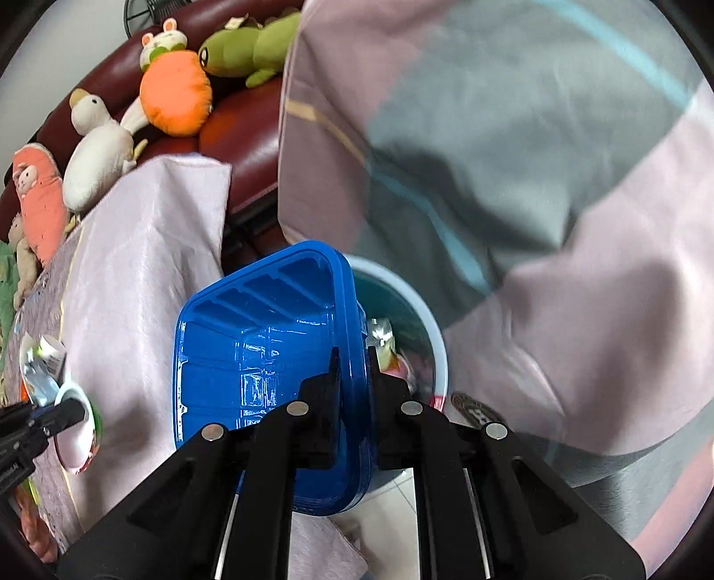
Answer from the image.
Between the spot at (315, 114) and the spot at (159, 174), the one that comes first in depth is the spot at (315, 114).
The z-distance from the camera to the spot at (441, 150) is 14.9 cm.
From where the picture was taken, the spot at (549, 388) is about 13.6 cm away.
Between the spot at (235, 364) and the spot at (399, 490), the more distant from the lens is the spot at (399, 490).
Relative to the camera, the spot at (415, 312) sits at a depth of 23.6 cm.
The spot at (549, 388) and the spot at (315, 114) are 31.7 cm apart.
